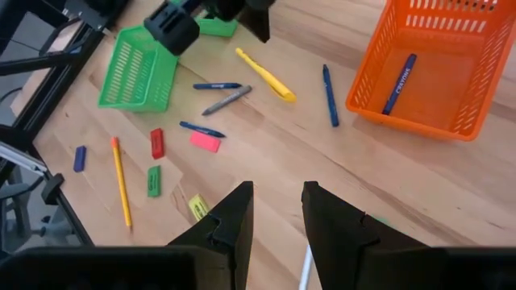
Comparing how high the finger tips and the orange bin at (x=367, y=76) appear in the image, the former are lower.
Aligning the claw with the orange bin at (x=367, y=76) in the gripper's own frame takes 111 mm right and 28 mm up.
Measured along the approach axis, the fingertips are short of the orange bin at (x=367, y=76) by 199 mm.
